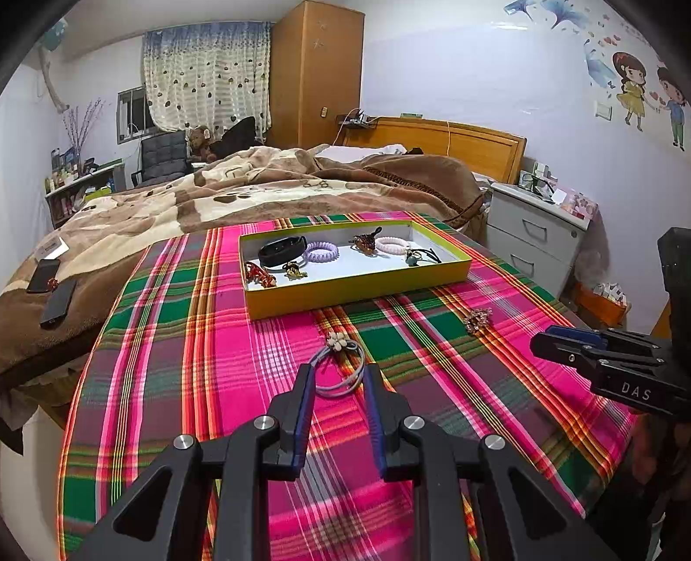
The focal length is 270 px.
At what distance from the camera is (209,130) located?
77.34 inches

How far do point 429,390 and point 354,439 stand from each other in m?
0.072

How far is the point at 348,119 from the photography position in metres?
1.861

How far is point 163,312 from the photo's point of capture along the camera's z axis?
24.1 cm

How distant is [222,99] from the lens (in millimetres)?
1959

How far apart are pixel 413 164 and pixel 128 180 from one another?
2.412 metres

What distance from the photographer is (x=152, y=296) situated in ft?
0.867

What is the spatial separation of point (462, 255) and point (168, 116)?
2675mm

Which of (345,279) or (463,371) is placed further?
(345,279)

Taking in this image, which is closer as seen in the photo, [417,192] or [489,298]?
[489,298]

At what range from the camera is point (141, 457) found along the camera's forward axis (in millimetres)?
109

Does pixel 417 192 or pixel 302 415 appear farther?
pixel 417 192

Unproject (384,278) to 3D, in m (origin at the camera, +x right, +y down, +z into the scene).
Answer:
(0.040, -0.002, 0.279)

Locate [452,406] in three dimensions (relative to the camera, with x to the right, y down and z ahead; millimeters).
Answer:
(81, 93, 174)

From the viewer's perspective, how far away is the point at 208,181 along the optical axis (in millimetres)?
1085

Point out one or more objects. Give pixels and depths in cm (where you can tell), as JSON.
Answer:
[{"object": "grey hair tie", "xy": [340, 367]}, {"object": "plaid-covered worktop", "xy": [170, 345], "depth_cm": 20.3}]

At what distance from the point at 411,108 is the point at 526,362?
187.6 cm

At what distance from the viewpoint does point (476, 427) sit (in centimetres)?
15.6
